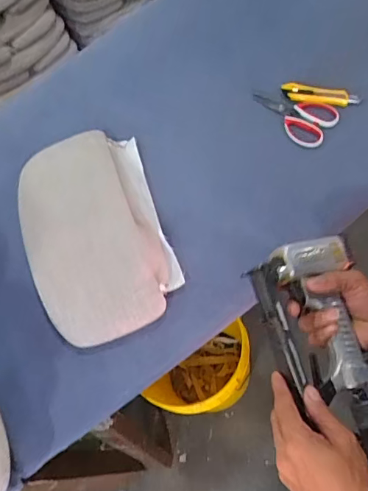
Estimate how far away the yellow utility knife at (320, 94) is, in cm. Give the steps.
Edges: (281, 90), (360, 101)
Actual size across the line of sight ≈ 16.2 cm
Size in pixels = √((360 − 281)² + (101 − 90)²) = 80 px
Focal length ≈ 450 px
Distance from the camera = focal length × actual size / size in pixels = 450 × 16.2 / 80 = 91.1 cm
